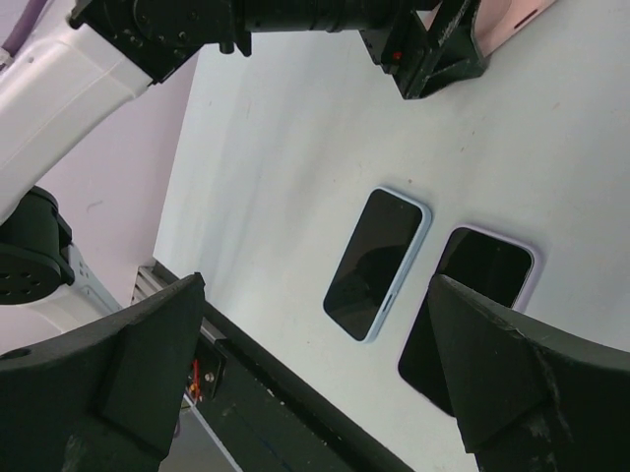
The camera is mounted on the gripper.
1. i need the depth for the blue-rimmed phone at [379, 264]
Approximately 14.9 in
2. How much distance separates the camera from the lilac-rimmed phone at [488, 265]?
Approximately 11.8 in
3. Please report the distance between the lens and point [359, 273].
Approximately 15.5 in
4. From the camera's point of view, which is nearer: point [451, 77] or point [466, 383]?
Point [466, 383]
5. I'd like the distance from the camera to point [440, 253].
Approximately 13.4 in
6. Would point [472, 151] be more than 20 in from the camera in this shot? Write 1 for yes and 0 for no.
0
7. What's the distance from my viewpoint to point [0, 290]?
Approximately 12.4 in
8. Length of the straight line joining the lilac-rimmed phone at [488, 265] and the blue-rimmed phone at [379, 264]?
Approximately 4.2 in
